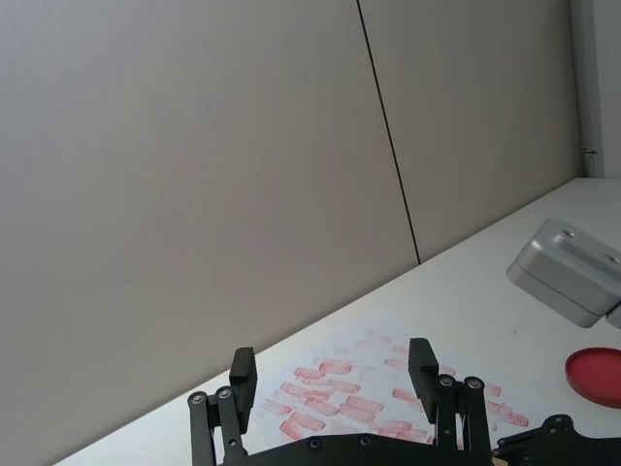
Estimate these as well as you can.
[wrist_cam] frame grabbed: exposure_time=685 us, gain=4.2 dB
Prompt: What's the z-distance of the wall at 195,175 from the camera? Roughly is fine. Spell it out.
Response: seventeen inches

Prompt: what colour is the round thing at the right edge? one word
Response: Red

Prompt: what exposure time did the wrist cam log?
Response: The wrist cam logged an exposure time of 685 us.

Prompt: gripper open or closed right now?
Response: open

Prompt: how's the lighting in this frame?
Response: a bit dim, but usable

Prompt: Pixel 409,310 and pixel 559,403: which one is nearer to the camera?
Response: pixel 559,403

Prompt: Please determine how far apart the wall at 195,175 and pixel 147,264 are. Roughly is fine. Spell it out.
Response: four inches

